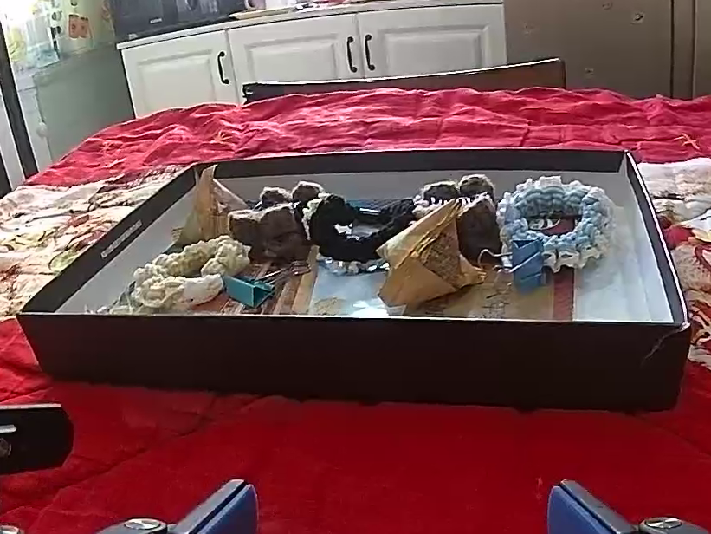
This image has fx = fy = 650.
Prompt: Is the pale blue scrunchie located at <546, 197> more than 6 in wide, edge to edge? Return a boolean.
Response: False

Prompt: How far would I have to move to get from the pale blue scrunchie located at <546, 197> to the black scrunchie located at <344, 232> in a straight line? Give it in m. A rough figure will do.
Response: ~0.12 m

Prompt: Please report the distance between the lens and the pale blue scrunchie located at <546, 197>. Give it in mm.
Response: That's 353 mm.

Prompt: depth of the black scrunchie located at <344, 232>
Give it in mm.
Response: The camera is 364 mm from the black scrunchie located at <344, 232>.

